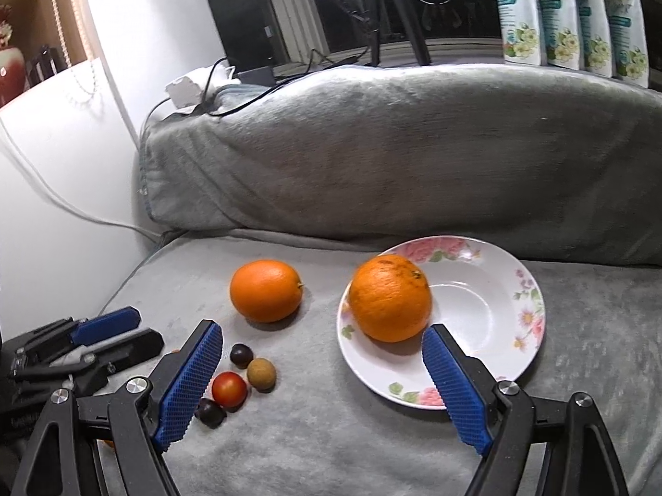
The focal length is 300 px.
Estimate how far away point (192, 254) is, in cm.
44.9
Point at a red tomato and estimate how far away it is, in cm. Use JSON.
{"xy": [228, 387], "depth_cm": 22.4}
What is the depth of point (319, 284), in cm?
32.7
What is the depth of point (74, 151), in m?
0.338
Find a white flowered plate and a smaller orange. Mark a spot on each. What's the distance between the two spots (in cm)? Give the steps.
White flowered plate: at (487, 298), depth ≈ 23.7 cm
Smaller orange: at (265, 289), depth ≈ 27.1 cm
Offset in the image plane ≈ 20.3 cm
Depth offset = 27.1 - 23.7 = 3.4 cm
Straight-line distance = sqrt(offset in the image plane^2 + depth offset^2) = sqrt(20.3^2 + 3.4^2) = 20.6 cm
